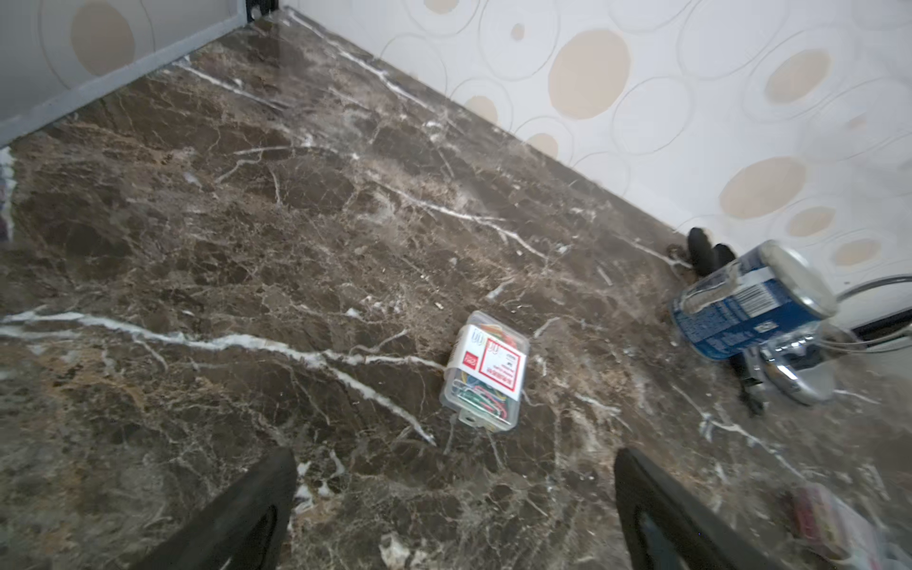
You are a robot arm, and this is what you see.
Along the line the hand is pointing, how far ahead of the fingertips does the blue-labelled tin can at pixel (740, 306) lie, in millimeters? Roughly is fine.
221 mm
How should I move, left or right, to get my gripper in line with the blue-labelled tin can at pixel (740, 306)?
right
